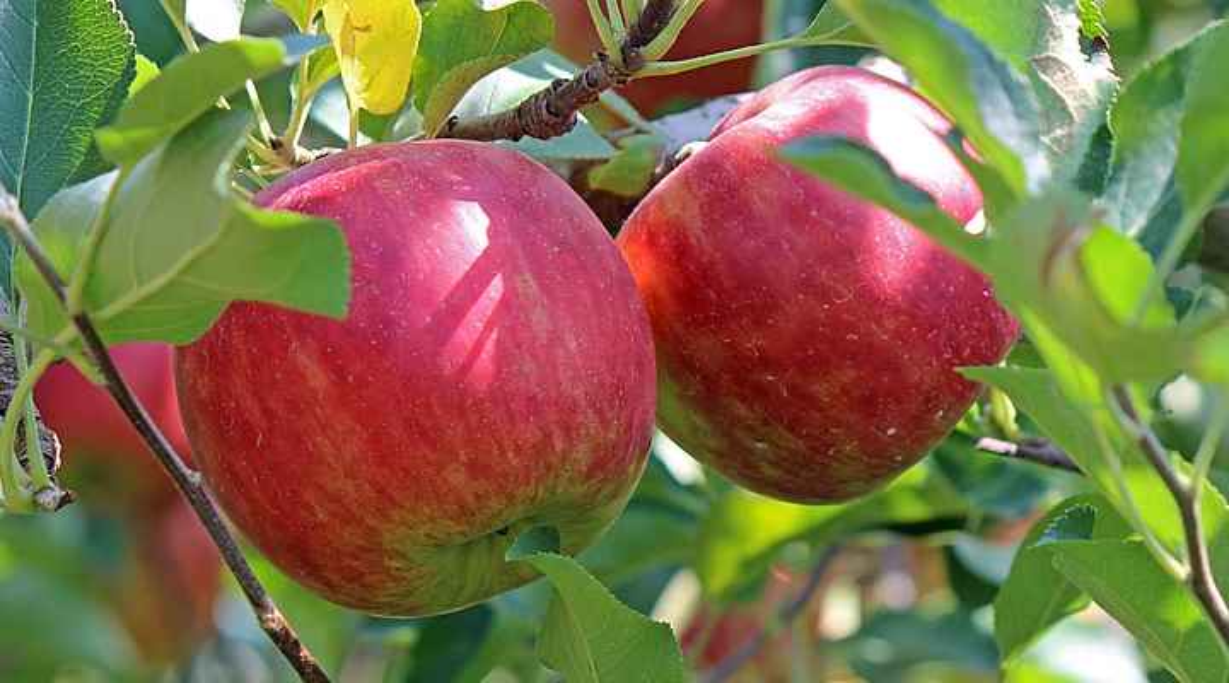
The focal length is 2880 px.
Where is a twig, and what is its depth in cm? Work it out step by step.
Location: (1031, 453)
Edges: (978, 441), (1077, 465)
Span in pixels = √((1077 − 978)² + (465 − 441)²) = 102 px
Real span ≈ 2.1 cm
Distance = focal length × real span ÷ span in pixels = 2880 × 2.1 ÷ 102 = 59.3 cm
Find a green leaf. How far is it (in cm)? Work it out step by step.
Location: (186, 246)
Edges: (19, 260), (343, 239)
Span in pixels = √((343 − 19)² + (260 − 239)²) = 325 px
Real span ≈ 4.8 cm
Distance = focal length × real span ÷ span in pixels = 2880 × 4.8 ÷ 325 = 42.5 cm
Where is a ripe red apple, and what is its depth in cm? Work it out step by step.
Location: (429, 381)
Edges: (279, 566), (579, 200)
Span in pixels = √((579 − 279)² + (566 − 200)²) = 473 px
Real span ≈ 7.7 cm
Distance = focal length × real span ÷ span in pixels = 2880 × 7.7 ÷ 473 = 46.9 cm
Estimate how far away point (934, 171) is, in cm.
51.3
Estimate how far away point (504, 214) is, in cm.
47.6
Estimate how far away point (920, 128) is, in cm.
51.9
